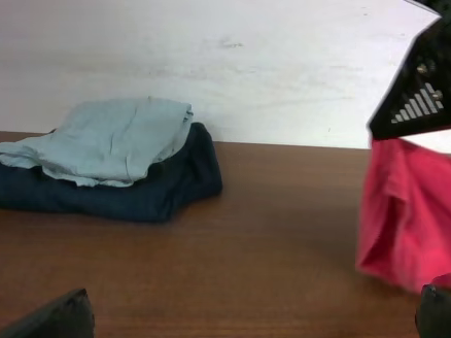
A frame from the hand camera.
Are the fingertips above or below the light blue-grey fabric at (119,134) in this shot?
below

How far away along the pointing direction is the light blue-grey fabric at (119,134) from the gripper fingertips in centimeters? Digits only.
34.9

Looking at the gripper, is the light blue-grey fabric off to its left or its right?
left

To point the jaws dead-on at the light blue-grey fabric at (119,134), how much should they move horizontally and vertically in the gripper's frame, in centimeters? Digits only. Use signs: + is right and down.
(-17.9, 5.9)

